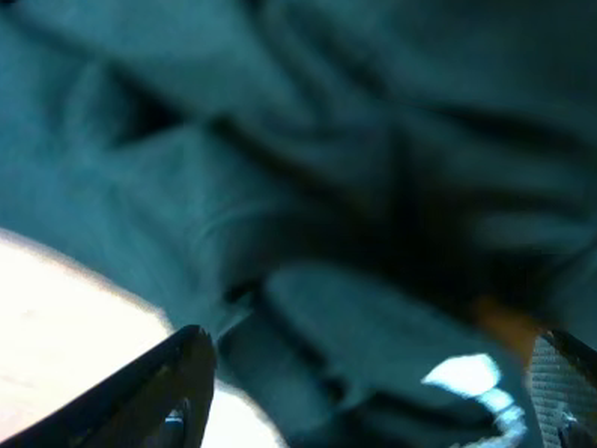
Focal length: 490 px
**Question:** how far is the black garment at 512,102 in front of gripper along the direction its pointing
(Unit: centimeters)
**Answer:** 5.6 centimeters.

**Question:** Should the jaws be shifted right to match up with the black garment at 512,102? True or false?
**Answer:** True.

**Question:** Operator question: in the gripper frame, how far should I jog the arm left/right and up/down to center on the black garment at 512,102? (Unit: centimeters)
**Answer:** 3.8 centimeters right, 3.4 centimeters up.

